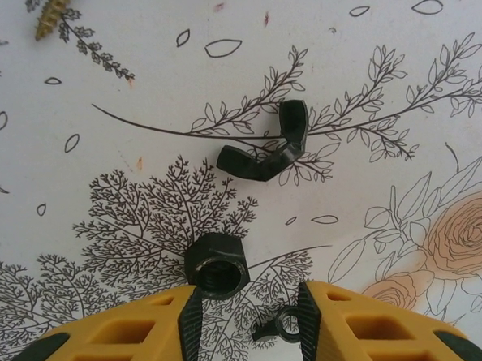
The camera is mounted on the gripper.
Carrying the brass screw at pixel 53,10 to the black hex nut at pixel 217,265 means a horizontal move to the right in the frame.
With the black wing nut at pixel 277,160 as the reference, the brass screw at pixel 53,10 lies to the left in the picture.
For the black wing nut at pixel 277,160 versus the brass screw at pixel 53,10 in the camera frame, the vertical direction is down.
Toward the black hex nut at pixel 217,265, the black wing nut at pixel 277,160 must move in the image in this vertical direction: down.
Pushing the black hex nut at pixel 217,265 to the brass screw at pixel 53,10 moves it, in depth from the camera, closer
